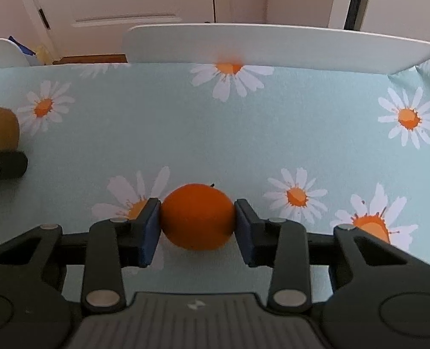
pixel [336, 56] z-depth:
22.1 centimeters
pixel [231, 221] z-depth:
13.4 centimeters
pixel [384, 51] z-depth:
21.1 centimeters
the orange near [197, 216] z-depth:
12.9 centimeters
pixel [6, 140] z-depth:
18.1 centimeters
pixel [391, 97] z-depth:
22.0 centimeters
